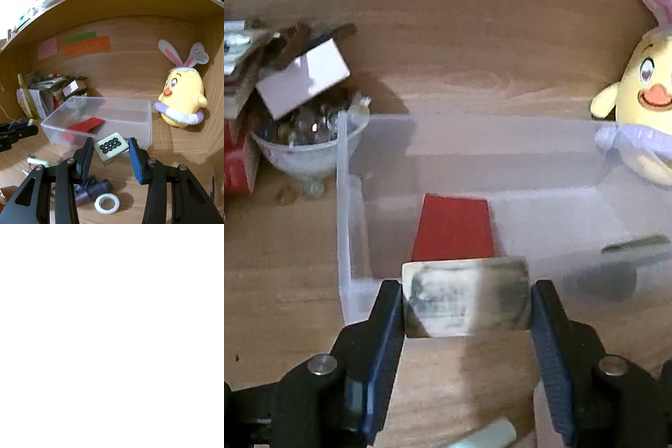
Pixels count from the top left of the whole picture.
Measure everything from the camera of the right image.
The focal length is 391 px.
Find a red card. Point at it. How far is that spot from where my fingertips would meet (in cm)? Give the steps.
Where the fingertips would meet: pixel (468, 295), depth ≈ 13.1 cm
Red card: pixel (456, 229), depth ≈ 28.7 cm
Ahead = object depth - fingertip depth = 28.7 - 13.1 = 15.6 cm
Right of the fingertips ≈ -0.9 cm
Down from the fingertips ≈ -0.9 cm
Total distance = √(ahead² + right² + down²) = √(15.6² + (-0.9)² + (-0.9)²) = 15.7 cm
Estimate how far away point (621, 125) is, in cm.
35.2
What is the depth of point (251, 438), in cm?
6.1
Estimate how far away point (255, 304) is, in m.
0.22
